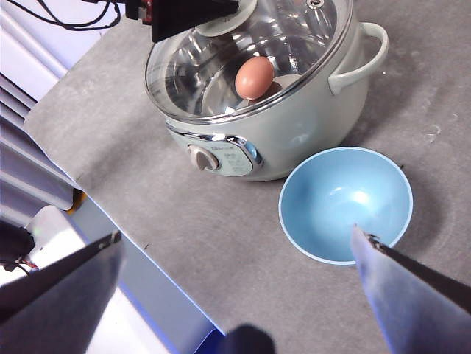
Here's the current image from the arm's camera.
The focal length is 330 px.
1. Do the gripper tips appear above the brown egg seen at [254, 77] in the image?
No.
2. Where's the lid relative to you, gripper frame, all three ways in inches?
The move is 2.6 inches left, 1.8 inches up and 14.2 inches forward.
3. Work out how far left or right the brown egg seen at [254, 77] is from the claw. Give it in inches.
Should be 0.6 inches right.
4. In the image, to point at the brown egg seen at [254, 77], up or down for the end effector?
It's up.
